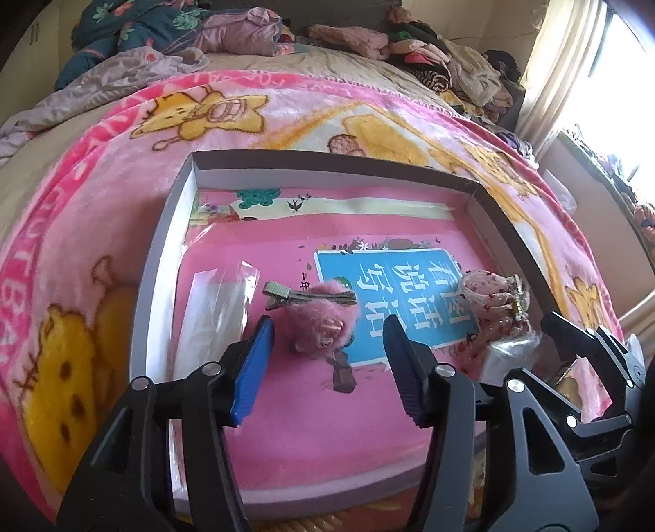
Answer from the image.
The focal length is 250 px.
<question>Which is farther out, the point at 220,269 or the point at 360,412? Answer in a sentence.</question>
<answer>From the camera's viewpoint, the farther of the point at 220,269 and the point at 360,412 is the point at 220,269.</answer>
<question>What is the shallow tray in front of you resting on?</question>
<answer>A pink patterned blanket on a bed</answer>
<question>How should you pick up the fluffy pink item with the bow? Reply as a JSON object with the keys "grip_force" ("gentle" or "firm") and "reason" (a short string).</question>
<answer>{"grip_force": "gentle", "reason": "It is soft and fluffy and could be crushed by a hard squeeze."}</answer>
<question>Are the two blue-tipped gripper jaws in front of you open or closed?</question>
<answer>Open</answer>
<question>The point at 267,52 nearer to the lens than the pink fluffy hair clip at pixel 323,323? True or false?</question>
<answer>false</answer>
